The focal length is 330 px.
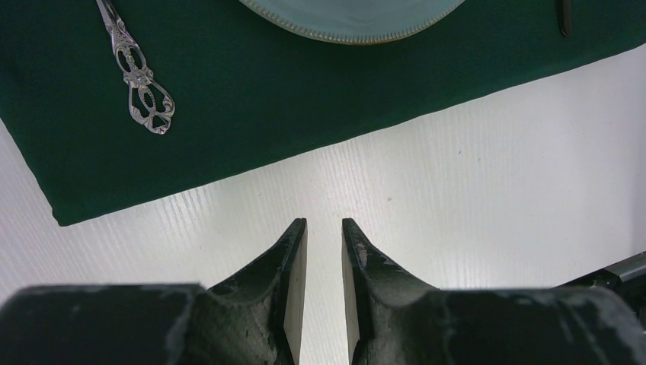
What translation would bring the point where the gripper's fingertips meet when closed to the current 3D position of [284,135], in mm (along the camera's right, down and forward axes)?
(-28, -51, 73)

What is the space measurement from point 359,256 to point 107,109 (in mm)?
181

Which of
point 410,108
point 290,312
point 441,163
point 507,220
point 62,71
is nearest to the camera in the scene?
point 290,312

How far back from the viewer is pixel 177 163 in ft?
0.688

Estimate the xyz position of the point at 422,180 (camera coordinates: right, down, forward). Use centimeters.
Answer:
(7.6, -0.2, 26.7)

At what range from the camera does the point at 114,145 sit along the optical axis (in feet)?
0.649

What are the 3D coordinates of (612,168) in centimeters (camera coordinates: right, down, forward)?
(27.5, -1.5, 31.5)

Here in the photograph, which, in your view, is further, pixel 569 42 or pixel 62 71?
pixel 569 42

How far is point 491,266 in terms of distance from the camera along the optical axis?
1.013 ft

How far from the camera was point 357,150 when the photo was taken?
0.246m

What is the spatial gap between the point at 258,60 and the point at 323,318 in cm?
20.8

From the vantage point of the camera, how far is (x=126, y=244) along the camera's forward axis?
22.2 cm

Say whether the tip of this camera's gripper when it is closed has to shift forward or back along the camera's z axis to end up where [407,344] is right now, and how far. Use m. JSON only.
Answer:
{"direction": "back", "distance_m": 0.104}

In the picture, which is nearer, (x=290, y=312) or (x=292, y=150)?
(x=290, y=312)

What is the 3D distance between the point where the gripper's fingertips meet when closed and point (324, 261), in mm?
122

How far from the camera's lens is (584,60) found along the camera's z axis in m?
0.266

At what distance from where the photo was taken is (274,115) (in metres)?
0.217

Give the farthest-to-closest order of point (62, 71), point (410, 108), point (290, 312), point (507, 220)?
point (507, 220) > point (410, 108) > point (62, 71) > point (290, 312)

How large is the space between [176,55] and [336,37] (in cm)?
9.7

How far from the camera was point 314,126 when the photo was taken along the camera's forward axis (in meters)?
0.226

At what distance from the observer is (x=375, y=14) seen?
8.17 inches

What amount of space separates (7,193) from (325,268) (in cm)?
21.2

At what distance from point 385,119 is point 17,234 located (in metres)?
0.251

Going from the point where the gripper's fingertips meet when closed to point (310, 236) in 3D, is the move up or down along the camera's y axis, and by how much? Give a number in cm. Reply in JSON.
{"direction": "down", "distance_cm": 2.3}

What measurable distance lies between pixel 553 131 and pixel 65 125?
1.192 feet

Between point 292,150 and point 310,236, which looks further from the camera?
point 310,236

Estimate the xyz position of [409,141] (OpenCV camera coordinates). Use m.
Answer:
(0.063, -0.033, 0.255)
